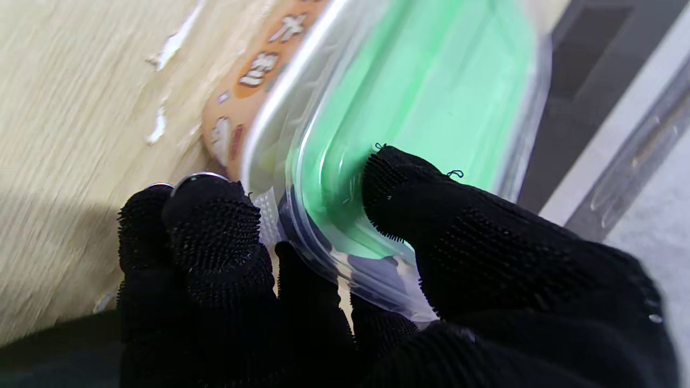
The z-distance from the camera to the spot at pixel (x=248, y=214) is 7 cm.
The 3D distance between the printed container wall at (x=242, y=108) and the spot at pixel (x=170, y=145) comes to 5 cm.
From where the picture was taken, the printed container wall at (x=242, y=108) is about 11 cm away.
